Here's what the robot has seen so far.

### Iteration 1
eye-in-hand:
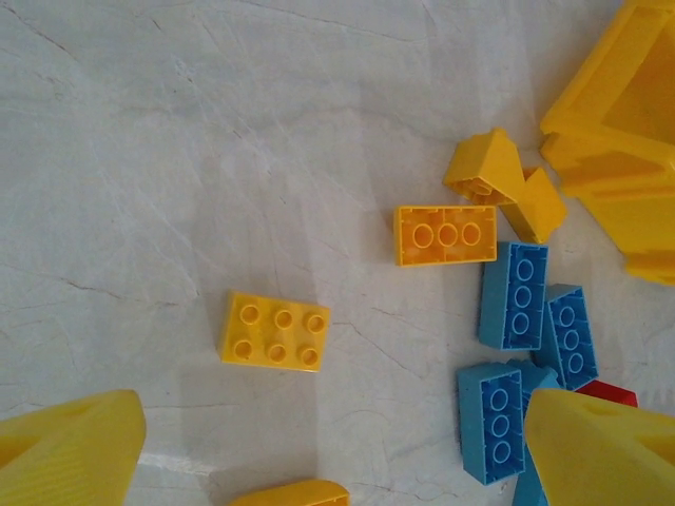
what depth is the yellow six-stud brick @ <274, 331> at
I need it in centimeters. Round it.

19 cm

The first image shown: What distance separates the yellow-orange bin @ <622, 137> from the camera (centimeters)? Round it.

22 cm


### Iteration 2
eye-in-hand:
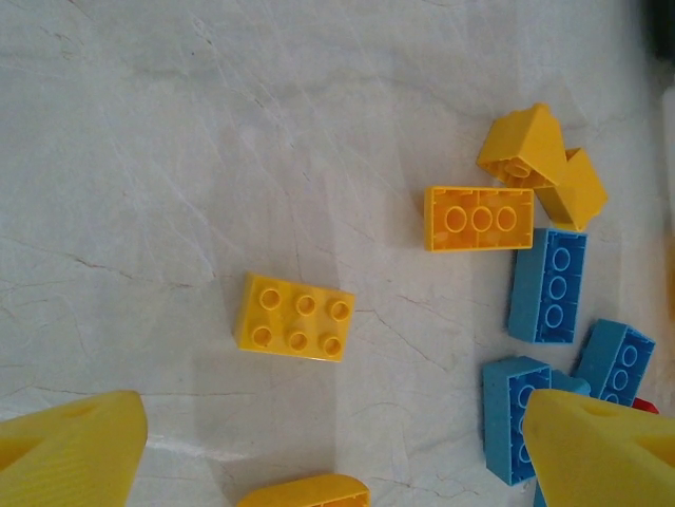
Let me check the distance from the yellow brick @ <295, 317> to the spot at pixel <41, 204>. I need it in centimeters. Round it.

11 cm

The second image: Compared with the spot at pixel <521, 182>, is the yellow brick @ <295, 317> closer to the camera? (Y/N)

Y


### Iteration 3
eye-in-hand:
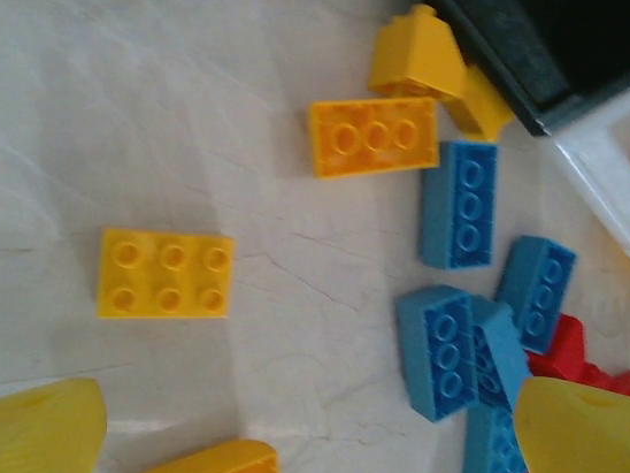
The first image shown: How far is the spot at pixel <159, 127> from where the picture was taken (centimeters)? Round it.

19 cm


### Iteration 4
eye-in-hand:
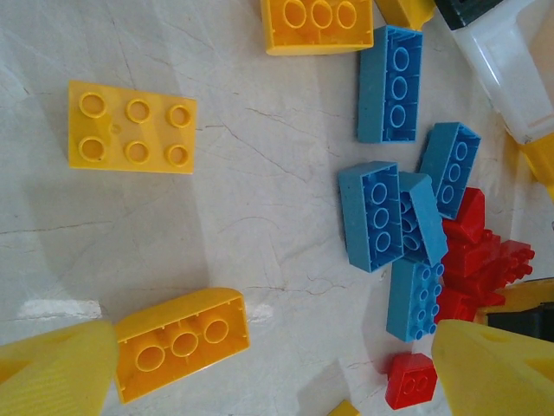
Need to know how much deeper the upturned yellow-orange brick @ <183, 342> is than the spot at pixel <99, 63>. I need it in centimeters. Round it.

2 cm

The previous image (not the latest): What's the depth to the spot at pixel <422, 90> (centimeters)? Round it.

21 cm

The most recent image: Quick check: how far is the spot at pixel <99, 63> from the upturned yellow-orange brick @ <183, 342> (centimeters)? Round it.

13 cm


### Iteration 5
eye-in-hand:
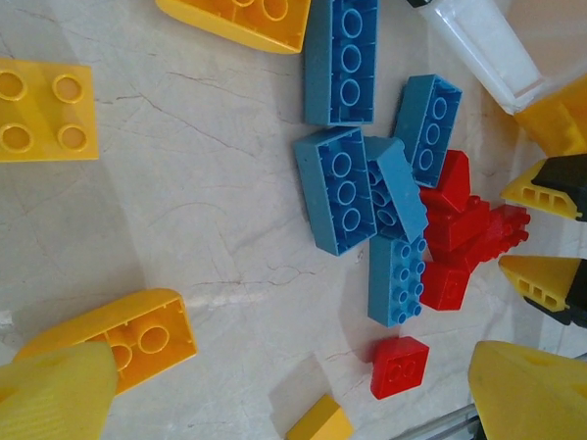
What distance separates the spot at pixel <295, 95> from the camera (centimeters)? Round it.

20 cm

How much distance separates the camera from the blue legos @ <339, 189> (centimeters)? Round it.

20 cm

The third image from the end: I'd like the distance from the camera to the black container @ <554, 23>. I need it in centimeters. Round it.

21 cm

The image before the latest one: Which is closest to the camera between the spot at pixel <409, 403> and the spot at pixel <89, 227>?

the spot at pixel <89, 227>


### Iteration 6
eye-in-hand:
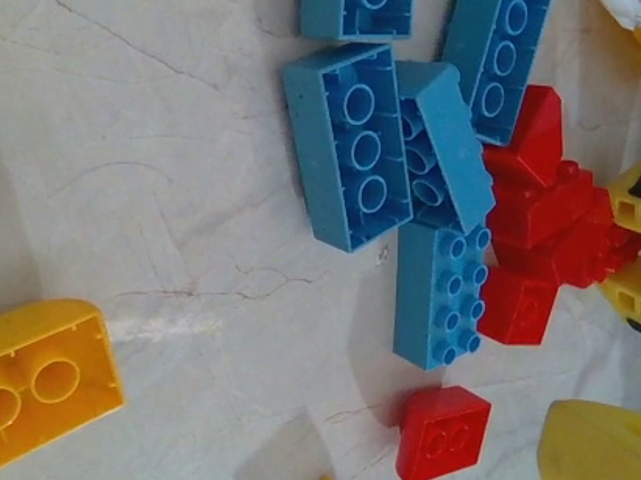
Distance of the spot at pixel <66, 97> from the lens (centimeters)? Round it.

16 cm

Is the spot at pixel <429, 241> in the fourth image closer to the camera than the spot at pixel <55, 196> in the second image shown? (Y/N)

N

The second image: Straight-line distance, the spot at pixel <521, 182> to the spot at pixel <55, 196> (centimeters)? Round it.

23 cm

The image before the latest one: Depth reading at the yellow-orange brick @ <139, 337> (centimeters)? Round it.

16 cm

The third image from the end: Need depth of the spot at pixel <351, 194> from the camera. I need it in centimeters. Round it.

20 cm

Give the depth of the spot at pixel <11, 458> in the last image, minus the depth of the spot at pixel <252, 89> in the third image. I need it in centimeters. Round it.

-4 cm

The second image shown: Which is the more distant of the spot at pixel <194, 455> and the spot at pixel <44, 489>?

the spot at pixel <194, 455>

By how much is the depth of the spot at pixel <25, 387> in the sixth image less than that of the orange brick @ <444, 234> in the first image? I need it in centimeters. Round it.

8 cm

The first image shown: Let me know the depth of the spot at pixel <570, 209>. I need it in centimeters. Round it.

29 cm

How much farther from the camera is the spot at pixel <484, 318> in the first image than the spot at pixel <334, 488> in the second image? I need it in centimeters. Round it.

6 cm

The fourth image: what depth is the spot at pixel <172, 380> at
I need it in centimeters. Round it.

16 cm

